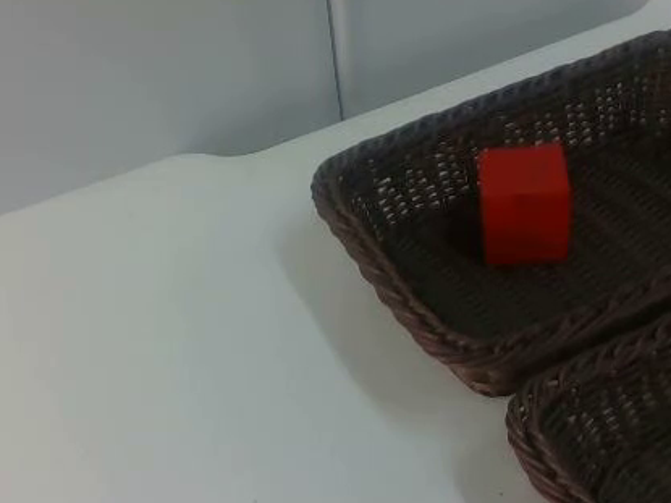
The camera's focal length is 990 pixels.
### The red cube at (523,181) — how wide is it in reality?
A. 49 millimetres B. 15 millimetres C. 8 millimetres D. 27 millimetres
A

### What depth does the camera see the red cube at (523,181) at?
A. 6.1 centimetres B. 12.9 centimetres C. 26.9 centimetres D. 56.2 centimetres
D

